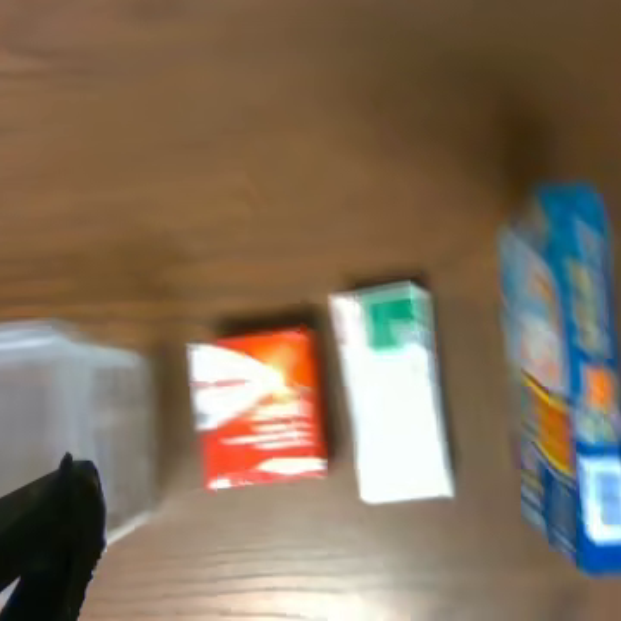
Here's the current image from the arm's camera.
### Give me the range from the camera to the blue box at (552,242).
~25.2 cm

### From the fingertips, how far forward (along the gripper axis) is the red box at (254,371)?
~20.7 cm

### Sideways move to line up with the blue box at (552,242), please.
7.8 cm to the right

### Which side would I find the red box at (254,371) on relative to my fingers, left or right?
left

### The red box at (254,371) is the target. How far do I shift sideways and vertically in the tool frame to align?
7.3 cm to the left and 9.7 cm down

